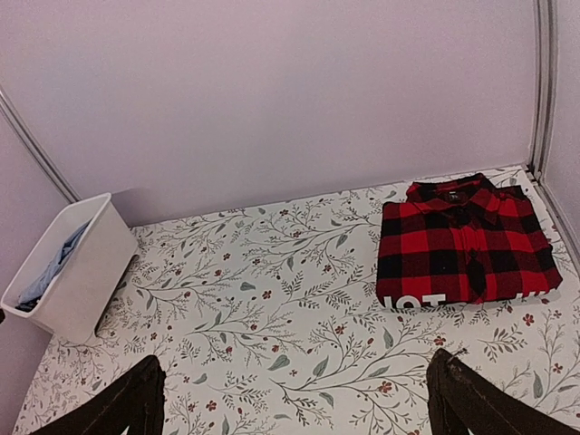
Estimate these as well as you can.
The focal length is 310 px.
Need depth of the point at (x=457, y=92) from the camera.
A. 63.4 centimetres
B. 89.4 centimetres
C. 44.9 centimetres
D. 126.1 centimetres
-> C
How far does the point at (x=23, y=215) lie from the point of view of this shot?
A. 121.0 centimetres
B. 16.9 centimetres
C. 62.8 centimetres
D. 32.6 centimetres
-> C
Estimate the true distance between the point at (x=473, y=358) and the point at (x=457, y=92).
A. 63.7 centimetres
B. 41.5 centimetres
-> B
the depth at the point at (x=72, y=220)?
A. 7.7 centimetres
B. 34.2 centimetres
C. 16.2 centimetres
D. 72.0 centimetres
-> D
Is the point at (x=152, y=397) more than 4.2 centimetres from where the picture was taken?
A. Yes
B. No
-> A
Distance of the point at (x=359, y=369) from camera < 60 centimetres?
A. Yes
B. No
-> A
